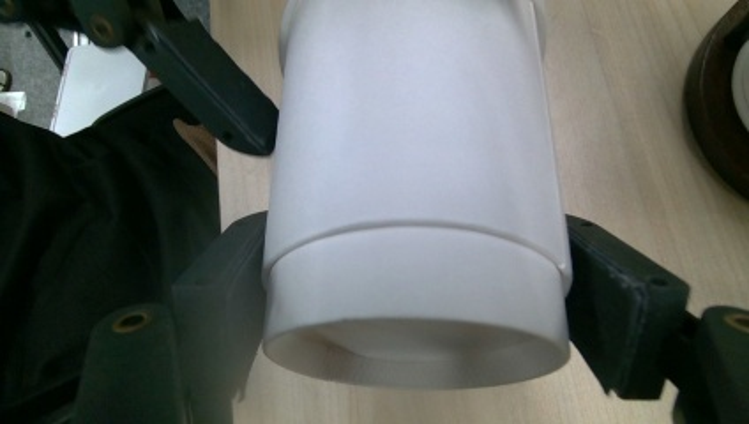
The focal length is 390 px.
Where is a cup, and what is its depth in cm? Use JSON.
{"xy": [416, 177], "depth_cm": 5.8}
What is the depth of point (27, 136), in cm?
26.7
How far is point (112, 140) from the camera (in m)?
0.30
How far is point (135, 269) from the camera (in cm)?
24.0
